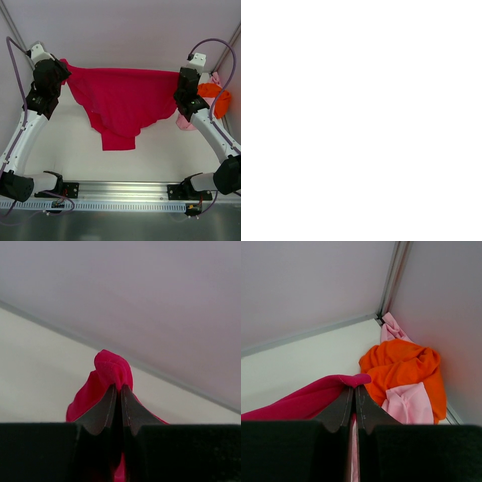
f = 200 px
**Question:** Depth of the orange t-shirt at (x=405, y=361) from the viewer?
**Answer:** 47.4 cm

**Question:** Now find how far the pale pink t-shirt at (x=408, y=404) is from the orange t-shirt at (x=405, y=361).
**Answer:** 12.3 cm

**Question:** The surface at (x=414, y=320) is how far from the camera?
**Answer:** 56.1 cm

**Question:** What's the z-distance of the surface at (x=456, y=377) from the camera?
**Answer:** 48.9 cm

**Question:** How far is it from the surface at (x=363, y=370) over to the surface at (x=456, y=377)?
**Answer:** 23.0 cm

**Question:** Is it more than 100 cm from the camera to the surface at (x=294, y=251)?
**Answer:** no

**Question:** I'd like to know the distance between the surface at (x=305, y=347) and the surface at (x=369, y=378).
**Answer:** 43.3 cm

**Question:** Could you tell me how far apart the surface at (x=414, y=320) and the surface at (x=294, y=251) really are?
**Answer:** 34.9 cm

